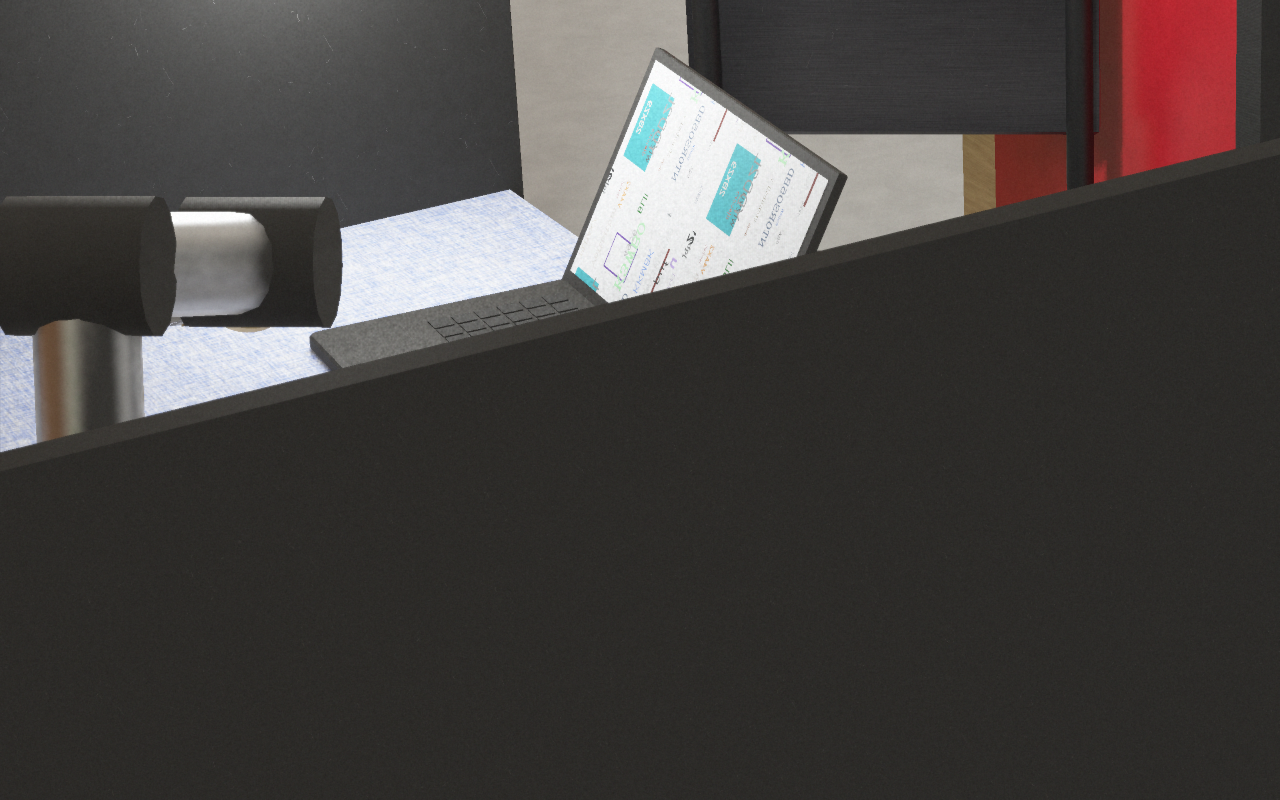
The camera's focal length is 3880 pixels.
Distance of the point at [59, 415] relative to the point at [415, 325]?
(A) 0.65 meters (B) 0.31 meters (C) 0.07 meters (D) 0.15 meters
A
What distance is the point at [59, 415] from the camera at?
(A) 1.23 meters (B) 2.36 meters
B
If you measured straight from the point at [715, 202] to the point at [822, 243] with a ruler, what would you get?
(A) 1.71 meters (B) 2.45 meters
B
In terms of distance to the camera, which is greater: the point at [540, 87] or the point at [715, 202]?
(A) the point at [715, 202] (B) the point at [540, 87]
B
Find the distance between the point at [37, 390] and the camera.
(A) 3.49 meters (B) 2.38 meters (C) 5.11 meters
B
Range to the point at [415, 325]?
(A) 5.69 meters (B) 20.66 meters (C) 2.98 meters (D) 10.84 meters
C
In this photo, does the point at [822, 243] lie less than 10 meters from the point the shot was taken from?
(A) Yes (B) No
A
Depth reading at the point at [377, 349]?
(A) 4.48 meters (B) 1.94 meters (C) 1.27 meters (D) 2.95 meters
D
